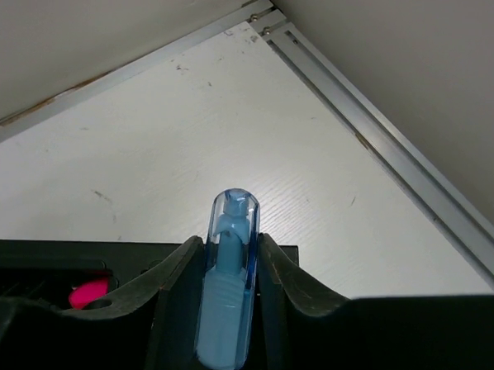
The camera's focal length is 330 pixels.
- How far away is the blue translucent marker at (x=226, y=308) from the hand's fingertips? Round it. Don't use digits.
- Three centimetres
